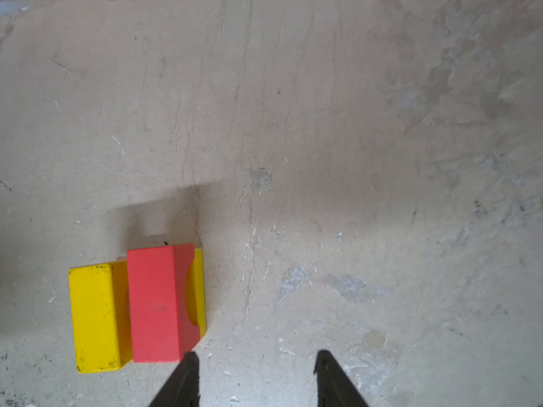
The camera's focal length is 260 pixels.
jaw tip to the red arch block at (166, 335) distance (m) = 0.07
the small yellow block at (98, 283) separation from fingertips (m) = 0.11
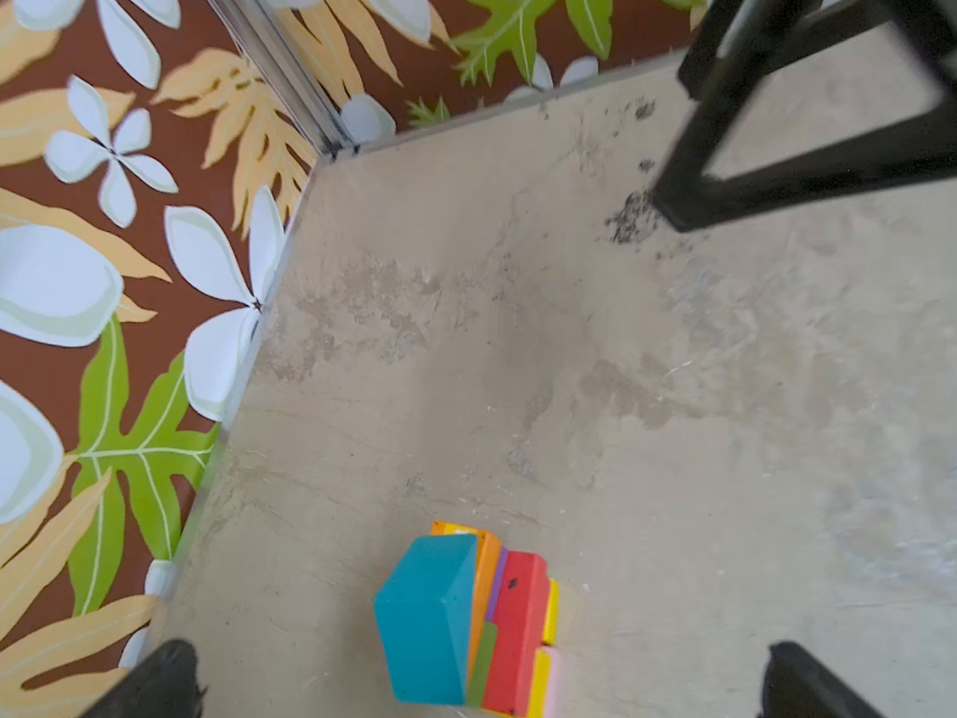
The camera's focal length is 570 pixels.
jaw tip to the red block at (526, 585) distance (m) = 0.16
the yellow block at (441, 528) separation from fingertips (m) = 0.16
